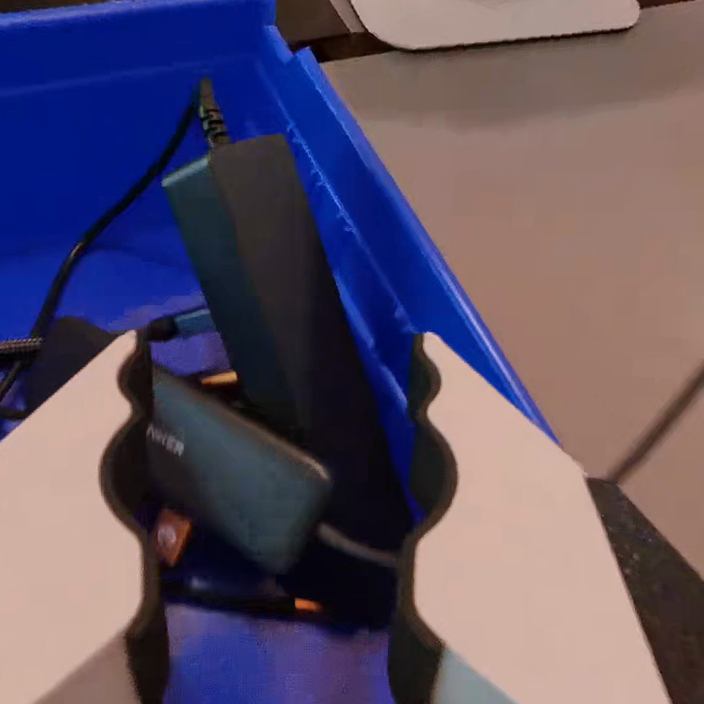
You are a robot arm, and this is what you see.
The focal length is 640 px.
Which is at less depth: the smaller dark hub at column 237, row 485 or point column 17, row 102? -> Pretty sure it's the smaller dark hub at column 237, row 485.
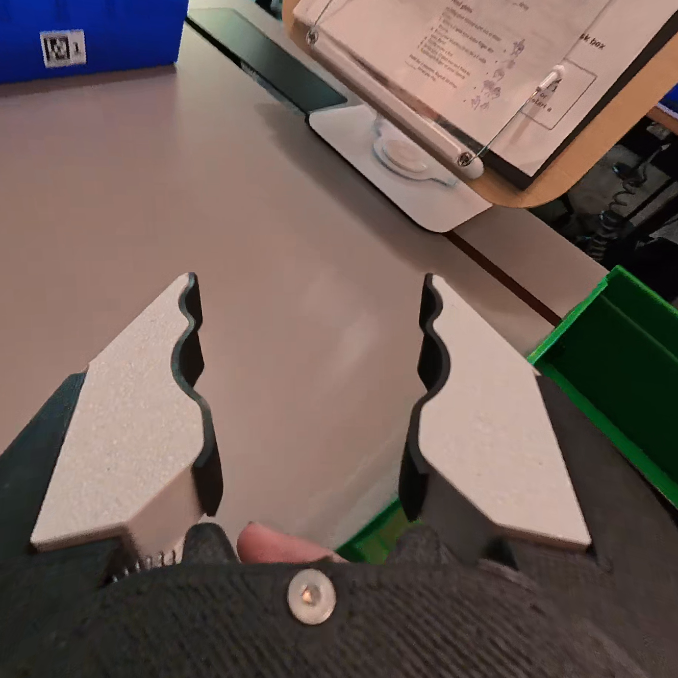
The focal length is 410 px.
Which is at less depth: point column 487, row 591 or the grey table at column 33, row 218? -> Pretty sure it's point column 487, row 591.
